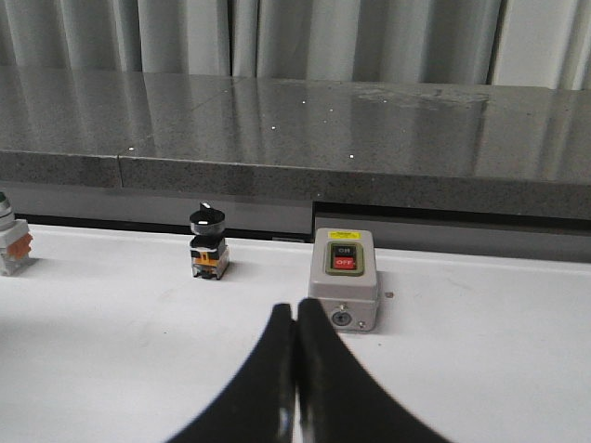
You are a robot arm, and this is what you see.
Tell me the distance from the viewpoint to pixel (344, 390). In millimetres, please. Depth: 74 mm.
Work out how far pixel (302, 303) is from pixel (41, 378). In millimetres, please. It's about 319 mm.
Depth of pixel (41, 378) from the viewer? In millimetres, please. Around 346 mm.
